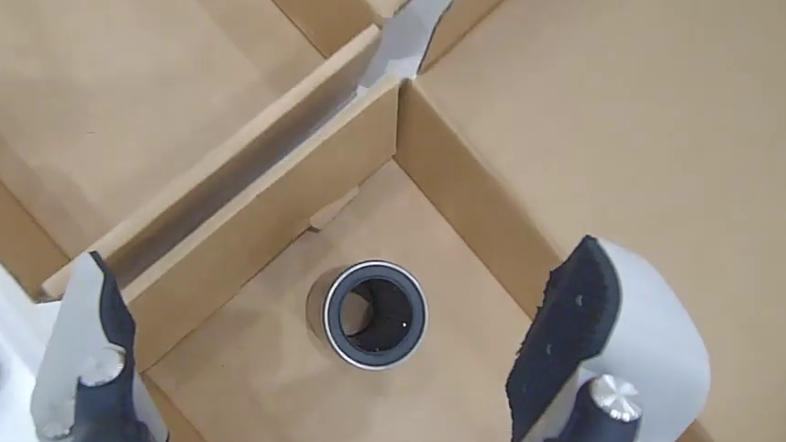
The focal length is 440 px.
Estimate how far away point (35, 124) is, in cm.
25.1
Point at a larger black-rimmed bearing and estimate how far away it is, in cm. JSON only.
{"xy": [365, 308], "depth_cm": 27.0}
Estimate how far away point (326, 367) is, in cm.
26.4
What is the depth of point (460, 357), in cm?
27.5
